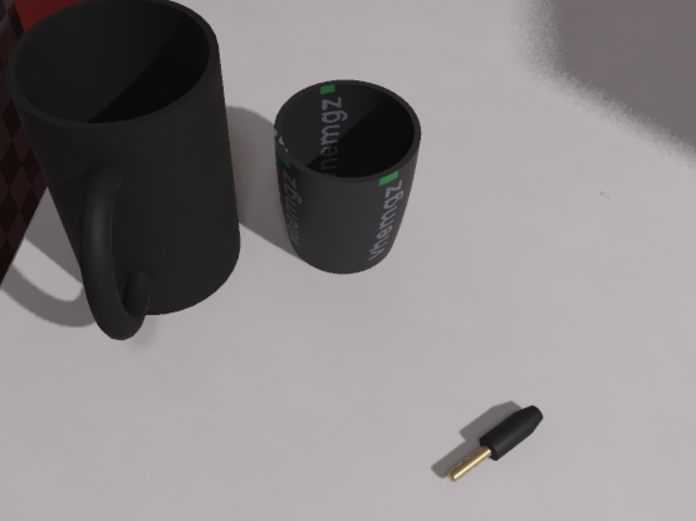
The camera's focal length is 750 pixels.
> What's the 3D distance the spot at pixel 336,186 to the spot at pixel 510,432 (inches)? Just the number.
4.2
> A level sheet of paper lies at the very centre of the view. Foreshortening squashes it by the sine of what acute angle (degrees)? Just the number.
54
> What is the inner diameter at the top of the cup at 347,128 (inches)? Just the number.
2.0
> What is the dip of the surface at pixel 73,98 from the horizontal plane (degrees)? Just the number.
90
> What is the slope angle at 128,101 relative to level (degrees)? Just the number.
90
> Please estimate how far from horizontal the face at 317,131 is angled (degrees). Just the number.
88
